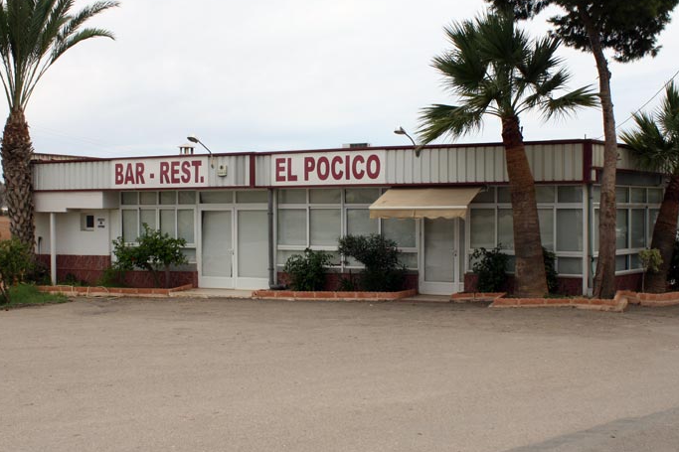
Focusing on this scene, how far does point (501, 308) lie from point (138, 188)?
10.1m

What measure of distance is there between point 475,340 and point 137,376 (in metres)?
4.92

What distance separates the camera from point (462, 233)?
17.5 metres

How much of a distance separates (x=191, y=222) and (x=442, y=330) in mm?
9661

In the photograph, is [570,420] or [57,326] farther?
[57,326]

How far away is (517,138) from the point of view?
15.1m

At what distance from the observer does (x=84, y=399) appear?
8.06m

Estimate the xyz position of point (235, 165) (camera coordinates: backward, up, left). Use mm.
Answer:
(-19288, 1478, 2546)

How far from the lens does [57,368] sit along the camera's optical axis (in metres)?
9.89

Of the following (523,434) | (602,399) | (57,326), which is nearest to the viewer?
(523,434)

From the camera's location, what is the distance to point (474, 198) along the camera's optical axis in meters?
17.0

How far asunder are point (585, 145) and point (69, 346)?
10169 millimetres

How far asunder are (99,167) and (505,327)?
1247 centimetres

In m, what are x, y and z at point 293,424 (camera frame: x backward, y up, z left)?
(-6.99, -1.75, 0.40)

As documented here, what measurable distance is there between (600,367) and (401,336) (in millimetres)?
3448

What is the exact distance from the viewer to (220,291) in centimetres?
1941

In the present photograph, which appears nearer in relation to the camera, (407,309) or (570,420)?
(570,420)

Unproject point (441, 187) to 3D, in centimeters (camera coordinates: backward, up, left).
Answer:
(-1738, 85, -225)

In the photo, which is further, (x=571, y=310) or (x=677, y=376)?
(x=571, y=310)

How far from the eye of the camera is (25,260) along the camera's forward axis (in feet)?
59.8

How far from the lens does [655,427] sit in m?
6.73

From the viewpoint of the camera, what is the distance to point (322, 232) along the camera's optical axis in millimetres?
18859

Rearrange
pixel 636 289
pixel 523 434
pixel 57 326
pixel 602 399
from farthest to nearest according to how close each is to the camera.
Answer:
1. pixel 636 289
2. pixel 57 326
3. pixel 602 399
4. pixel 523 434
